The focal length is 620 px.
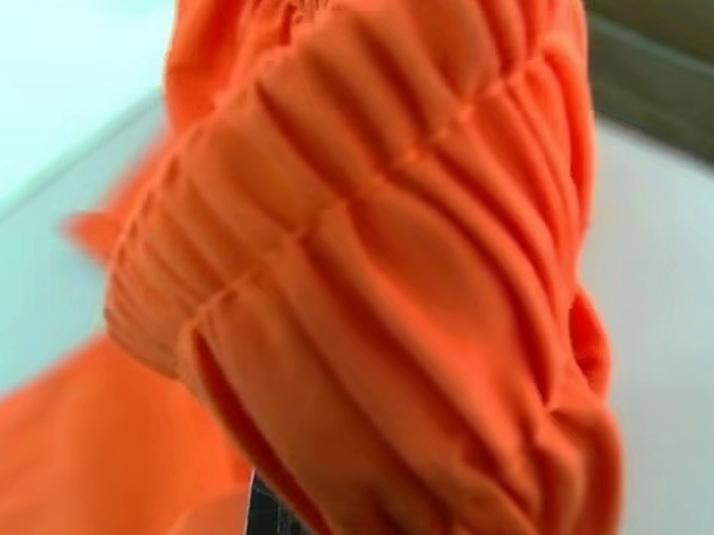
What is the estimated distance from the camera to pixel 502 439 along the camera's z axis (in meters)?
0.088

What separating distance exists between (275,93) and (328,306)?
1.21 inches

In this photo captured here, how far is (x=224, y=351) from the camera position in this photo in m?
0.088

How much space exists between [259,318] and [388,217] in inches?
0.91

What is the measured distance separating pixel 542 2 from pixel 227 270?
2.44 inches

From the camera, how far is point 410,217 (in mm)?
88

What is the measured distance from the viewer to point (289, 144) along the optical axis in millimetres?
86

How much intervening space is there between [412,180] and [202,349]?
0.039 metres

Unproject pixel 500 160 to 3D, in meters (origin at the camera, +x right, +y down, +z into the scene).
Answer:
(0.022, -0.016, 0.095)

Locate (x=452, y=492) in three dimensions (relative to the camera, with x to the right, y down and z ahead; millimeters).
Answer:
(13, 31, 83)

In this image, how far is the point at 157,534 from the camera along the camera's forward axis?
26.1 centimetres

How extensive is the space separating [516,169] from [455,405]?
0.037m

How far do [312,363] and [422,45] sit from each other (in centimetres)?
4.8

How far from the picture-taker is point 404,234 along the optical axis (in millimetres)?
88

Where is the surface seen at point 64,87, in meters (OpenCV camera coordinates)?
(-0.251, -0.155, 0.521)

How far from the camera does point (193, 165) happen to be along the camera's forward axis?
8.9 centimetres

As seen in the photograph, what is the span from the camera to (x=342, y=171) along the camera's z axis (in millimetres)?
87

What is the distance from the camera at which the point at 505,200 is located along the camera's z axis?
0.093 meters
